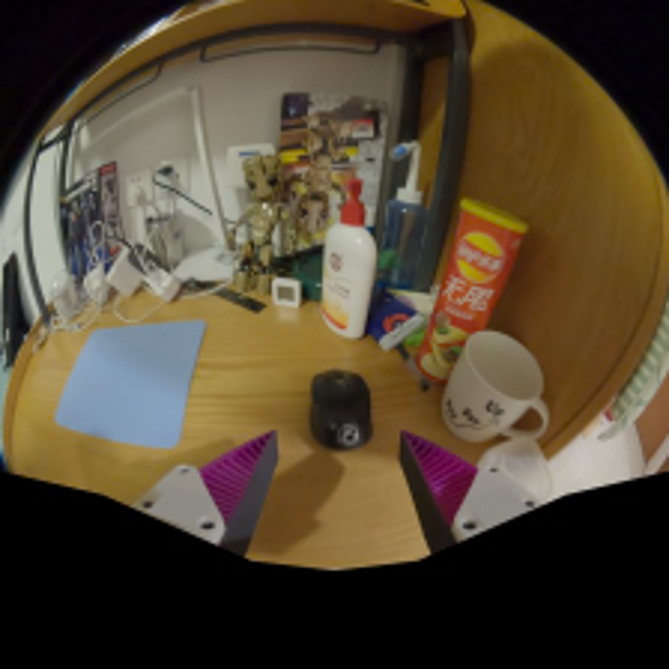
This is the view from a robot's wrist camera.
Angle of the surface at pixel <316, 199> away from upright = 0 degrees
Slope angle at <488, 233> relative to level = 86 degrees
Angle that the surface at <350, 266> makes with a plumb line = 1 degree
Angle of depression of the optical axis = 40 degrees
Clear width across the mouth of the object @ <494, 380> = 87 mm
